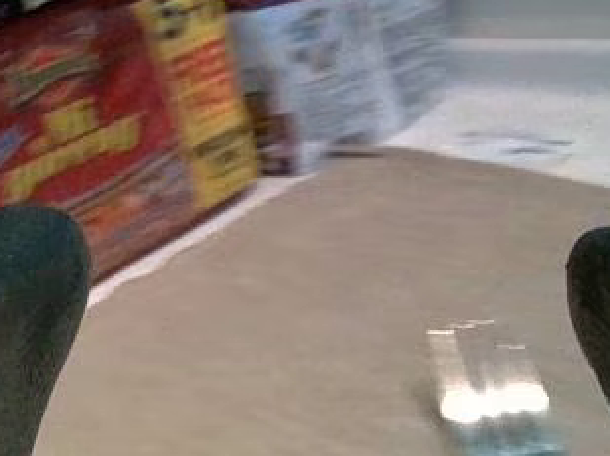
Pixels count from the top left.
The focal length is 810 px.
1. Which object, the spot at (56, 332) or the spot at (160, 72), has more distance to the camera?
The spot at (160, 72).
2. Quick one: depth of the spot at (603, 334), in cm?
Approximately 9.7 centimetres.
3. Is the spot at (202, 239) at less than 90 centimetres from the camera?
Yes.
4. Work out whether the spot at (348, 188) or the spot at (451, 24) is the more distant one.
The spot at (451, 24).
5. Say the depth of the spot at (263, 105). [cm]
Approximately 44.5 centimetres.
